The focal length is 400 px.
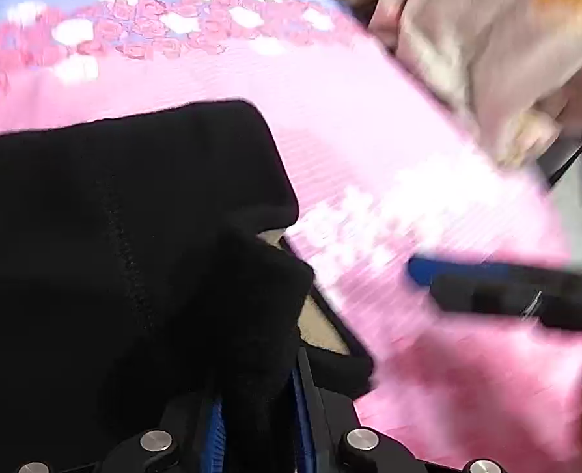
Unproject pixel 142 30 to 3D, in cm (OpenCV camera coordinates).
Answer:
(-13.1, -19.2, 31.8)

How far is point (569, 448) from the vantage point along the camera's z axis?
24.7cm

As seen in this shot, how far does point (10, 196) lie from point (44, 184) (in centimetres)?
1.6

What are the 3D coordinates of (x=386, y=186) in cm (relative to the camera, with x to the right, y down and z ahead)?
(7.8, -4.1, 32.3)

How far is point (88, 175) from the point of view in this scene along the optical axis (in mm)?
152

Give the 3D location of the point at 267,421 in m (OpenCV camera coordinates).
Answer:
(-0.005, 0.047, 0.095)

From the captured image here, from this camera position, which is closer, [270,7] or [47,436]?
[47,436]

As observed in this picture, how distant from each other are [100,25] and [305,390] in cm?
35.5

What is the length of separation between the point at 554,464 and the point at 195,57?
0.455 metres

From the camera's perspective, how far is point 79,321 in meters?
0.129

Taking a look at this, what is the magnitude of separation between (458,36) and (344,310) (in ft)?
1.440

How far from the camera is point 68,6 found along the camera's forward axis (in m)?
0.298

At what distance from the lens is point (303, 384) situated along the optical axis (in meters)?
0.093

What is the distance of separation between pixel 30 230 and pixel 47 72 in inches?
7.38

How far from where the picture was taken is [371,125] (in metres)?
0.373

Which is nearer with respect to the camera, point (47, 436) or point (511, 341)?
point (47, 436)

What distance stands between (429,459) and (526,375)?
0.134 metres

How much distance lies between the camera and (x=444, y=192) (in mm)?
362

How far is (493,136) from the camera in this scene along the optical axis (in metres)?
0.489

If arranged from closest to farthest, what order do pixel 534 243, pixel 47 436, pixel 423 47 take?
1. pixel 47 436
2. pixel 534 243
3. pixel 423 47

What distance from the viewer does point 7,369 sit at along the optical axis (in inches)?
4.33

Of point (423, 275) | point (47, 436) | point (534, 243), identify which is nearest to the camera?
point (47, 436)

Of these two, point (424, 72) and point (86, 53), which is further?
point (424, 72)
